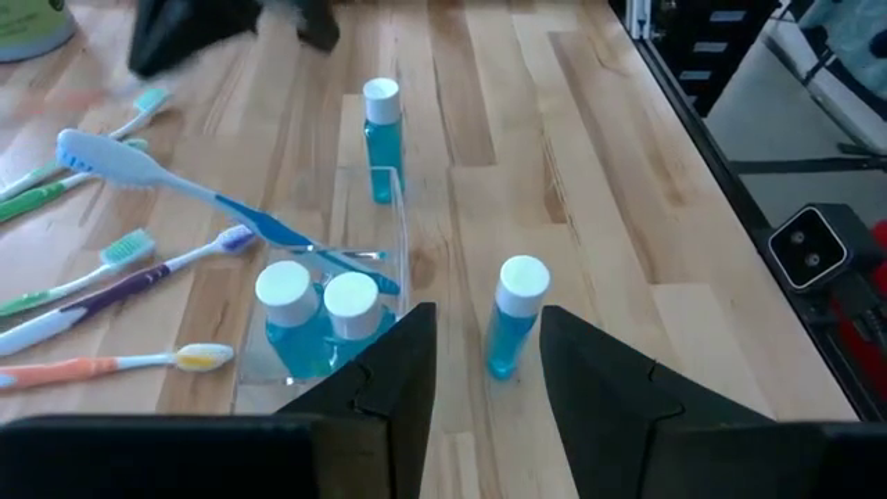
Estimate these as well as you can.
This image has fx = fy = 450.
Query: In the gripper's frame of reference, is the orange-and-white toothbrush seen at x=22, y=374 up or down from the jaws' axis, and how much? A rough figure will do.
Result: Down 12 centimetres.
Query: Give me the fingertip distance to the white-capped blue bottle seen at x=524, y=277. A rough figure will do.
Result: 13 centimetres.
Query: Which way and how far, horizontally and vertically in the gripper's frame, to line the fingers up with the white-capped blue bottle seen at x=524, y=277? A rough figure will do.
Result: Right 3 centimetres, down 4 centimetres.
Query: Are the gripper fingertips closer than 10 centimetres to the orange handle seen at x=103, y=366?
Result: No.
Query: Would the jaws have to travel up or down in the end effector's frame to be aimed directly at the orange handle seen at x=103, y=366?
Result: Down.
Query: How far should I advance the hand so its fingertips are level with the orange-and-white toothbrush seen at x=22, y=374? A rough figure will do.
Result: 15 centimetres.
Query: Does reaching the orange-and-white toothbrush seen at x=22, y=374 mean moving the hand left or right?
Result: Left.
